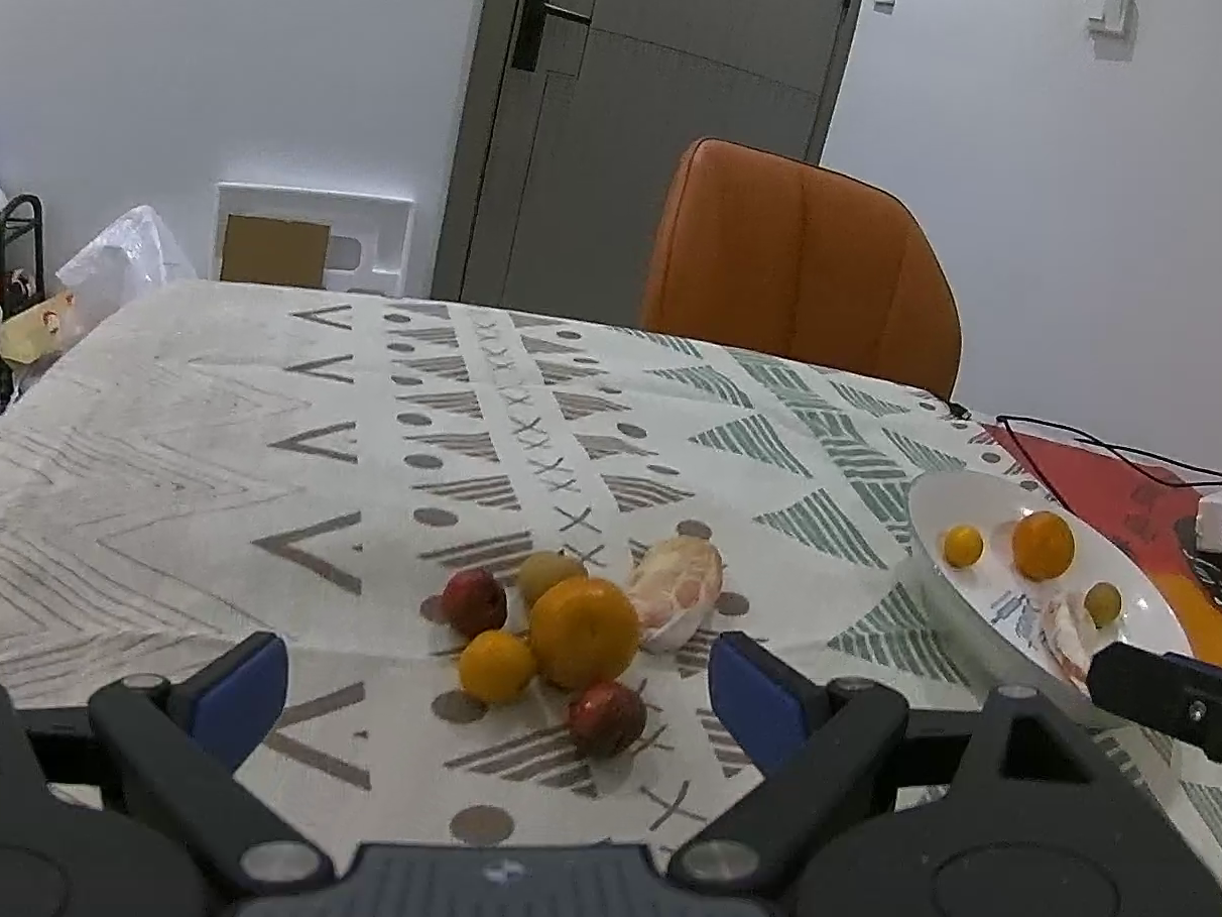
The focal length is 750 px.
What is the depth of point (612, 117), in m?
1.58
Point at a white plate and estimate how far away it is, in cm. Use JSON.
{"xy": [999, 648], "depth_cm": 26.3}
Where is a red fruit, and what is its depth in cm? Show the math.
Pixel: (472, 598)
Edges: (441, 613), (503, 591)
Size in the image = sqrt((503 - 441)^2 + (613 - 591)^2) = 66 px
Real size: about 2.3 cm
Depth = focal length * real size / size in the image = 750 * 2.3 / 66 = 26.1 cm
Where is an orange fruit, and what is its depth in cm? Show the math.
Pixel: (585, 620)
Edges: (530, 646), (637, 615)
Size in the image = sqrt((637 - 530)^2 + (646 - 615)^2) = 111 px
Real size: about 3.8 cm
Depth = focal length * real size / size in the image = 750 * 3.8 / 111 = 25.7 cm
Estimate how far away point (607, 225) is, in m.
1.72
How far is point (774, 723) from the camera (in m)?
0.11
